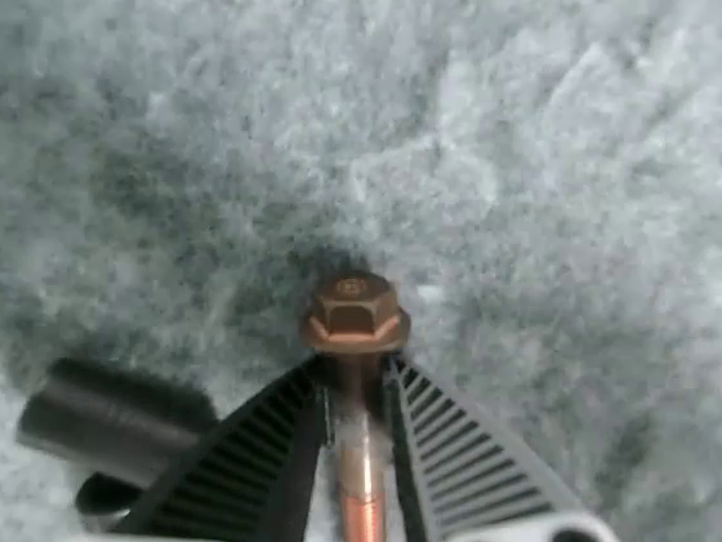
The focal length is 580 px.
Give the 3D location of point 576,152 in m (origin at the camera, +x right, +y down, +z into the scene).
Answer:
(0.037, -0.020, 0.100)

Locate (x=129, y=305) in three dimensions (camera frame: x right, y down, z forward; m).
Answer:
(-0.044, 0.007, 0.113)

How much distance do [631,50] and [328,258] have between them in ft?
0.202

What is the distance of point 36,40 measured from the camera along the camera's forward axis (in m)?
0.098

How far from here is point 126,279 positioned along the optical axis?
0.111 m

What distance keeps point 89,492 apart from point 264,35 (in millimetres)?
93

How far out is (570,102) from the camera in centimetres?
9.7

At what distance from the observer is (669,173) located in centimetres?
10.0

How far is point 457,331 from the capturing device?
112 millimetres

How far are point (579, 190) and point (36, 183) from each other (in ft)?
0.315

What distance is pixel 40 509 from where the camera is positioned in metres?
0.132

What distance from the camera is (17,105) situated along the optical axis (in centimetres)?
10.2

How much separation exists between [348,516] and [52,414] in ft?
0.198

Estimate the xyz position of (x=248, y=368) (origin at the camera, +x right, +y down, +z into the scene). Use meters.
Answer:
(-0.023, 0.020, 0.117)

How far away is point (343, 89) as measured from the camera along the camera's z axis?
3.87 inches

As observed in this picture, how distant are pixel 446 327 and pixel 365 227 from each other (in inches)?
0.99

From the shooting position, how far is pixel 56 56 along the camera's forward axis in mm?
99

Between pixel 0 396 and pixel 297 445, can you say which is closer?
pixel 297 445

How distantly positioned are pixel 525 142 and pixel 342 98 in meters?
0.032
